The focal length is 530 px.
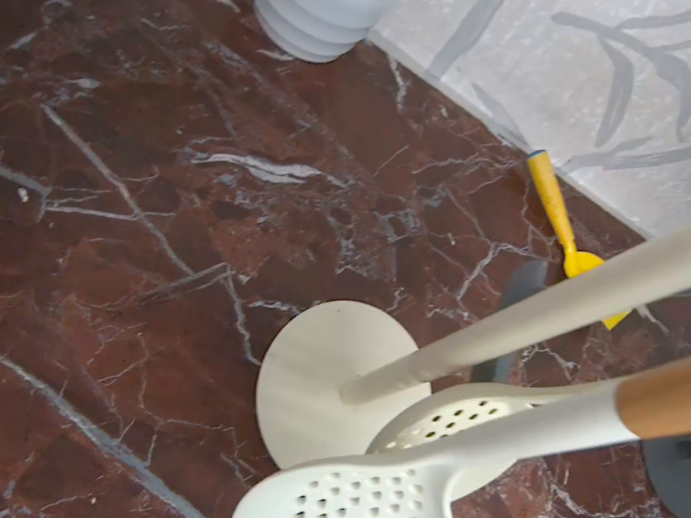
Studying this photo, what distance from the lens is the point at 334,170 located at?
483 millimetres

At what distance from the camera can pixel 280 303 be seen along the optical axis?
42.4 centimetres

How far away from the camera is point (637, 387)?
5.05 inches

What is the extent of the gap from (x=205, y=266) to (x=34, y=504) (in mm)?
159

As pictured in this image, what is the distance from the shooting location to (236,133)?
45.9cm

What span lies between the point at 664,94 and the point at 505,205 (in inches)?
8.17

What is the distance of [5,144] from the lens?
39.5cm

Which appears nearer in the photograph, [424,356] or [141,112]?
[424,356]

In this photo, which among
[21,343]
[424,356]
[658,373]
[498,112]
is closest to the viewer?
[658,373]

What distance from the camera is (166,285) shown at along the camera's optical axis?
39.9 centimetres

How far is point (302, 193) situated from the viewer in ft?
1.522

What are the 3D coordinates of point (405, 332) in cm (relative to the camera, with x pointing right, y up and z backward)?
(5.4, -5.8, -44.9)

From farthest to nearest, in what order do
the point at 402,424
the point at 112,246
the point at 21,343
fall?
1. the point at 112,246
2. the point at 21,343
3. the point at 402,424

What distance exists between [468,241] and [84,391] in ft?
1.077

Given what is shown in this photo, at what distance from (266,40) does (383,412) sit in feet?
1.055

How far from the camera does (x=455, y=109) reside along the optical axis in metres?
0.572

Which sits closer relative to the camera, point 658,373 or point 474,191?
point 658,373

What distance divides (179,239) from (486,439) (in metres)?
0.288

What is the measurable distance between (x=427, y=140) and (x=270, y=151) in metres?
0.164

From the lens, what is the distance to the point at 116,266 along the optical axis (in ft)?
1.287

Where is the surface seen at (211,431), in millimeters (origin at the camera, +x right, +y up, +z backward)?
(-82, -106, -378)

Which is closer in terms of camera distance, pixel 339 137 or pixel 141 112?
pixel 141 112

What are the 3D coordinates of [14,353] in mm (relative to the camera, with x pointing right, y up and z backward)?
(-182, -51, -357)
